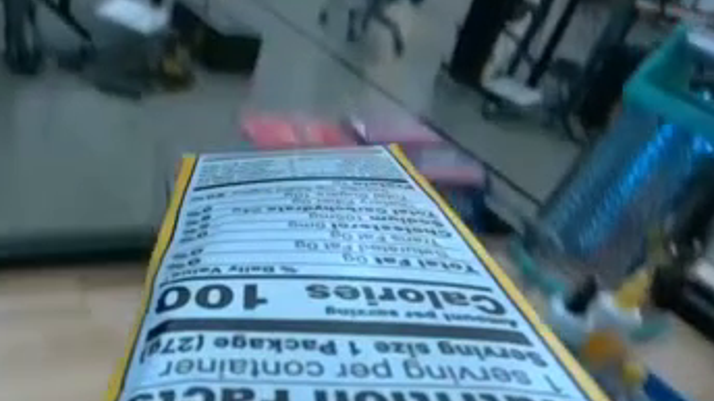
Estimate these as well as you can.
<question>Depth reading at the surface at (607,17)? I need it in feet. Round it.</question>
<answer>14 ft.</answer>
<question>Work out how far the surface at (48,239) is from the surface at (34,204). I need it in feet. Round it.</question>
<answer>5 ft.</answer>
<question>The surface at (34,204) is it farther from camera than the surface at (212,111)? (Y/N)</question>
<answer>N.</answer>
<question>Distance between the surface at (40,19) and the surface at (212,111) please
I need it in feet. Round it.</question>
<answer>3 ft.</answer>
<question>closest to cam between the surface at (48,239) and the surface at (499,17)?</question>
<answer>The surface at (48,239).</answer>
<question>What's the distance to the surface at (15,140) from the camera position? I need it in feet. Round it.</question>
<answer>7 ft.</answer>
